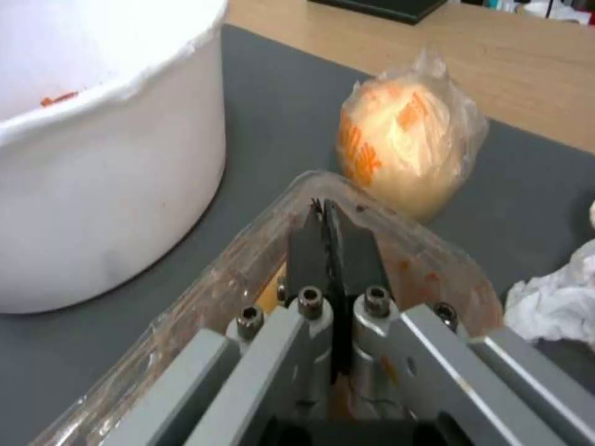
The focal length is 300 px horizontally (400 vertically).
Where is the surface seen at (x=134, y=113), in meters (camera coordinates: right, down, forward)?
(-0.074, -0.036, 0.135)

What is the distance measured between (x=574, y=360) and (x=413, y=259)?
0.262 feet

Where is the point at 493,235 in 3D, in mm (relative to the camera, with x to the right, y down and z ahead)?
(123, 8, 190)

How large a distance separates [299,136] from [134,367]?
7.20 inches

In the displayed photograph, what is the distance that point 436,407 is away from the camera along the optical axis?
71mm

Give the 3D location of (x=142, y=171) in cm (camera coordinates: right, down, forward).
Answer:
(-8.0, -1.8, 15.4)

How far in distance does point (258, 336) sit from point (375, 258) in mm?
51

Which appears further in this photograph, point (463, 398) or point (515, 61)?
point (515, 61)

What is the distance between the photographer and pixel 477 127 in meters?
0.185

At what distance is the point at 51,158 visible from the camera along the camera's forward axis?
12.1 centimetres

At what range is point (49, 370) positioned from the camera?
0.160 metres

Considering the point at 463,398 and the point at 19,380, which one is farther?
the point at 19,380

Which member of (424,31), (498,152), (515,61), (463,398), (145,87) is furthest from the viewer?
(424,31)

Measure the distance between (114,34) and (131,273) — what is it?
0.631 ft

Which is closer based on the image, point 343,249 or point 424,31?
point 343,249

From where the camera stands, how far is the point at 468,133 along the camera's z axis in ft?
0.595

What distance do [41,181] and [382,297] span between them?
139 mm

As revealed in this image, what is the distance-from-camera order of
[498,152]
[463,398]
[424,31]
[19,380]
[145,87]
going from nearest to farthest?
[463,398] → [145,87] → [19,380] → [498,152] → [424,31]

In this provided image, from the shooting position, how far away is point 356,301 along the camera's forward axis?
94 millimetres

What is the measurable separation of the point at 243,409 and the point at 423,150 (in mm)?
151

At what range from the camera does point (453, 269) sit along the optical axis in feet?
0.513

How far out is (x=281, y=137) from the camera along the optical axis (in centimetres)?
26.9

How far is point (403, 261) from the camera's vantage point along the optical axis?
6.29 inches
